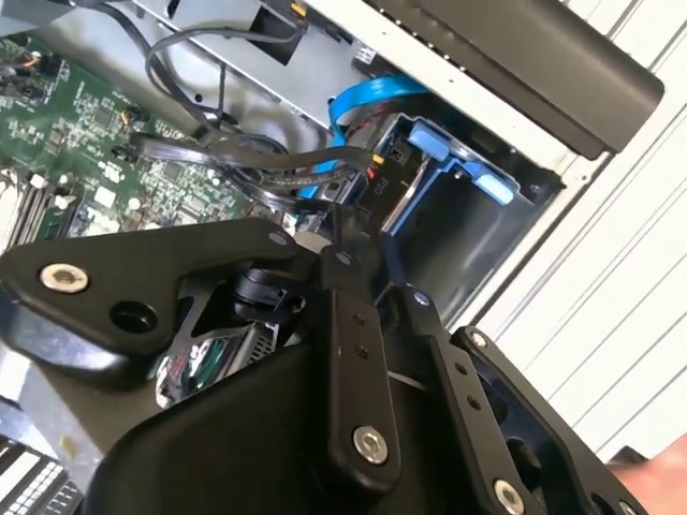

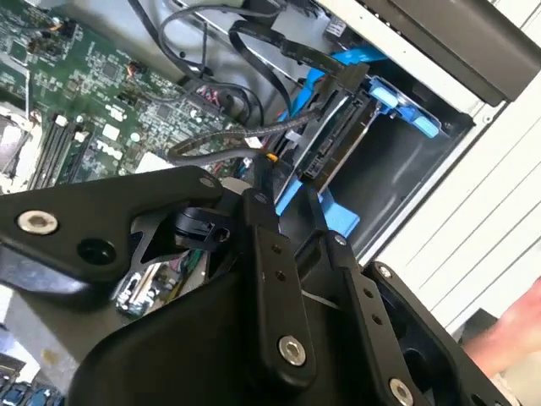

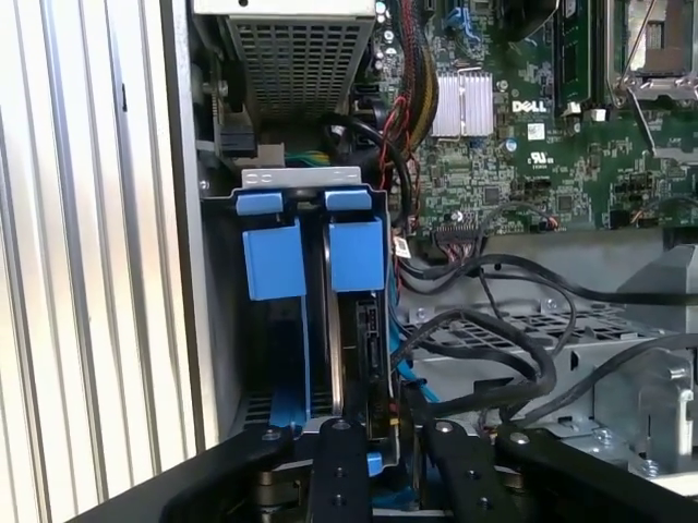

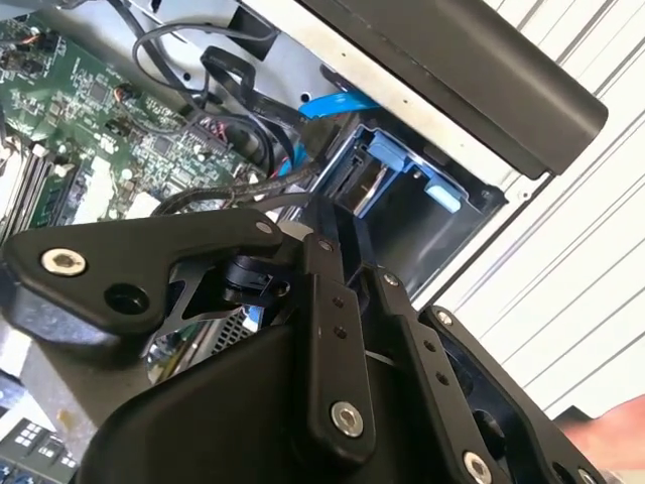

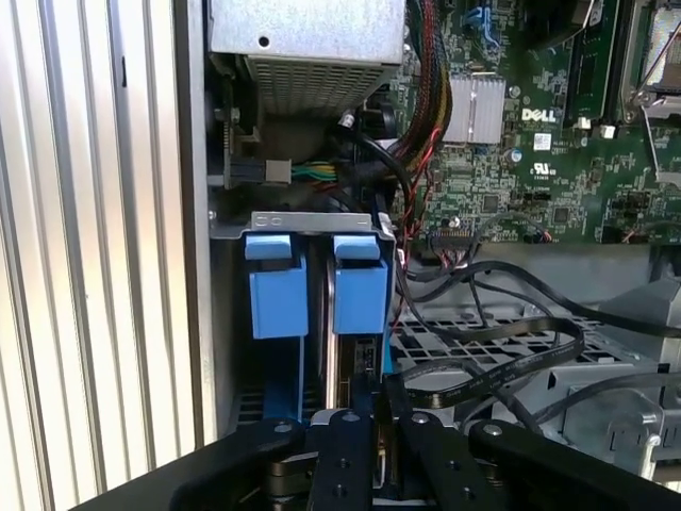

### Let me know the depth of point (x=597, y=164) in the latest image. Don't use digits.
Twelve inches.

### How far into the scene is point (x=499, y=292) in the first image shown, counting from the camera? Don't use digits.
Seven inches.

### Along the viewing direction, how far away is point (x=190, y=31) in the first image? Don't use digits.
Eight inches.

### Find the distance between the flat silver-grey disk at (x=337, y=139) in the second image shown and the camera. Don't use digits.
Eight inches.

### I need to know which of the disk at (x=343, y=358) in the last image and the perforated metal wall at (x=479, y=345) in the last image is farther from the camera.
The perforated metal wall.

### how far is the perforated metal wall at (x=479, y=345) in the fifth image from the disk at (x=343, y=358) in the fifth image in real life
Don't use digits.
Five inches.

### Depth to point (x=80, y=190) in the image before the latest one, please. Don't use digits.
Thirteen inches.

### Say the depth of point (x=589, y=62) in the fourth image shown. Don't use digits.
Eleven inches.

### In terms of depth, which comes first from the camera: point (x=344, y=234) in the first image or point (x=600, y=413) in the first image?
Point (x=344, y=234) in the first image.

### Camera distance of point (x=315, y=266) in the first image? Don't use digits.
Five inches.

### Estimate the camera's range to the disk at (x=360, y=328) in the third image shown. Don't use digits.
Seven inches.

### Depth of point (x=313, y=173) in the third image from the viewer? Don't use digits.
Six inches.

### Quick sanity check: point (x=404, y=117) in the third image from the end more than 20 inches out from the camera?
Nope.

